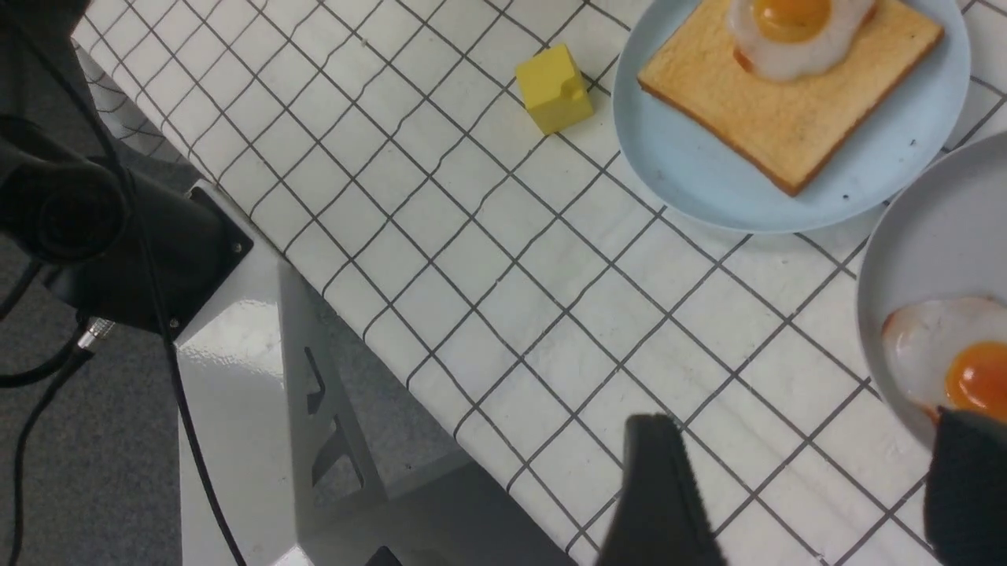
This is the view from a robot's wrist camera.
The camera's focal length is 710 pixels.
How much is the width of the yellow cube? -> 3.8 cm
